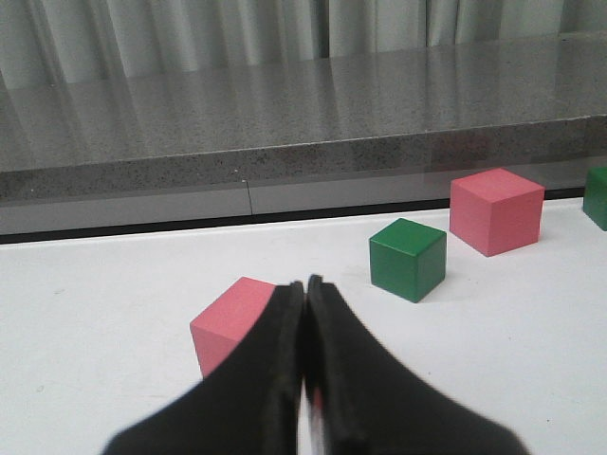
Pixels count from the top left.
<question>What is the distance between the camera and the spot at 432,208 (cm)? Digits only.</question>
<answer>55.7</answer>
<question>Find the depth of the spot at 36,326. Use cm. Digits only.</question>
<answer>43.0</answer>
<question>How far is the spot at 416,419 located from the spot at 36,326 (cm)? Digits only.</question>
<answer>45.8</answer>
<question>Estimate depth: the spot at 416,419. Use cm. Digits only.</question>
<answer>6.3</answer>
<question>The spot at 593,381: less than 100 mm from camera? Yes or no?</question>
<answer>no</answer>
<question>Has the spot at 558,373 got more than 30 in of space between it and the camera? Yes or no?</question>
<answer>no</answer>
